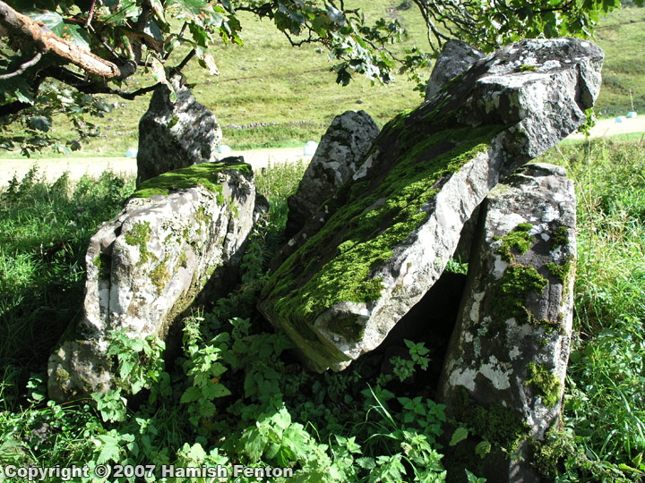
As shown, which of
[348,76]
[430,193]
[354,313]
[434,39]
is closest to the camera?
[354,313]

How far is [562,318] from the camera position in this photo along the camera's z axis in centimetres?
301

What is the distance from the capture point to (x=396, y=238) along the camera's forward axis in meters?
2.97

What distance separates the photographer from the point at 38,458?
10.5 ft

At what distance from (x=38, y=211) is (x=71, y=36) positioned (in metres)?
5.22

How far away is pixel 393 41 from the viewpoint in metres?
6.49

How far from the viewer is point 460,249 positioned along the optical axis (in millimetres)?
4555

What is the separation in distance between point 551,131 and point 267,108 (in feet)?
144

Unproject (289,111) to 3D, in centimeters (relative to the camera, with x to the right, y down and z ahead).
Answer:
(-317, -1264, 4422)

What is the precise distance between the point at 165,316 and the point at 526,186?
3.17m

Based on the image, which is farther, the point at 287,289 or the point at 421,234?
the point at 287,289

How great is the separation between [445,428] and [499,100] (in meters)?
2.49

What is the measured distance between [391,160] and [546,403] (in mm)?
2635

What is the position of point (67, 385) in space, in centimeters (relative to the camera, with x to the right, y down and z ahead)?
(-195, 110, 349)

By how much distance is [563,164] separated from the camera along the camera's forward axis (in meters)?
6.85

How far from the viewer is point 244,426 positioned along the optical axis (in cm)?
309

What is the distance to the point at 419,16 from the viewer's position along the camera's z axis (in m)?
71.6

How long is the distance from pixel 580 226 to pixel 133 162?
53.6 feet

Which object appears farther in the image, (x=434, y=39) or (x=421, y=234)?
(x=434, y=39)

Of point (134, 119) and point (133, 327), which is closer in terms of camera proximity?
point (133, 327)

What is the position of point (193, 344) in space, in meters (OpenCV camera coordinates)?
(-1.00, 0.80, 3.53)

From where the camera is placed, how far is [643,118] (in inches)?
1025

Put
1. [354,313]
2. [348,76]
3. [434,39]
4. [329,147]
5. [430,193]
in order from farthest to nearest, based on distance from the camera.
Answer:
1. [434,39]
2. [329,147]
3. [348,76]
4. [430,193]
5. [354,313]
